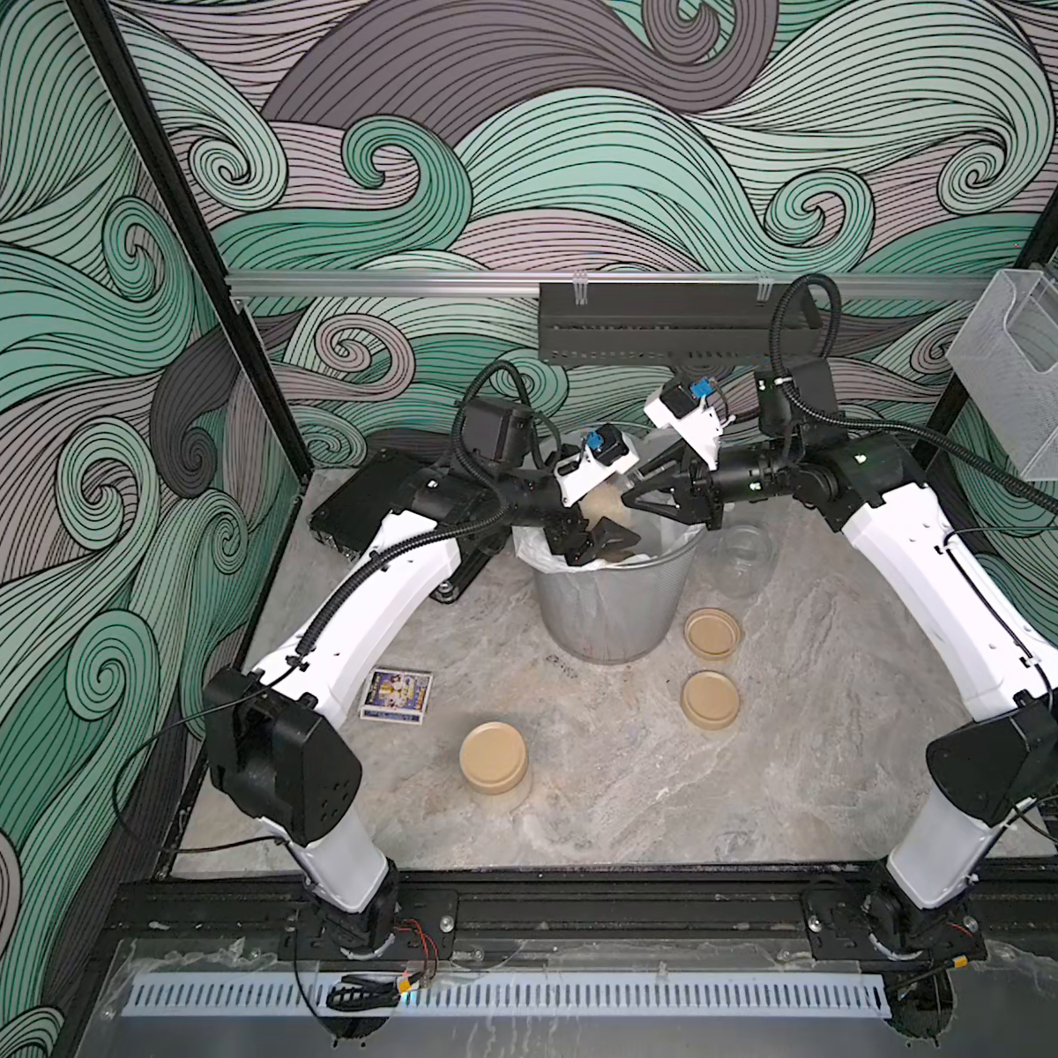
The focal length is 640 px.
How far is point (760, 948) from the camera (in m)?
0.732
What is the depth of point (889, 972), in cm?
72.1
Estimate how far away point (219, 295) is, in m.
0.966
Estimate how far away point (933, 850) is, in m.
0.589
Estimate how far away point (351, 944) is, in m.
0.681
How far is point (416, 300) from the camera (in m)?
1.020
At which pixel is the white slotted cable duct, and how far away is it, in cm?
(262, 994), 71.2 cm
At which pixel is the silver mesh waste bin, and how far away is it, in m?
(612, 614), 0.859 m
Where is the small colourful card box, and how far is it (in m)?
(392, 694), 0.919 m
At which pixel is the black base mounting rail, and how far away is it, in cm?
(804, 918), 75.2 cm
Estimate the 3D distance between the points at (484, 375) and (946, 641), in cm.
46.1
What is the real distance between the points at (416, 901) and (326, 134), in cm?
96.1
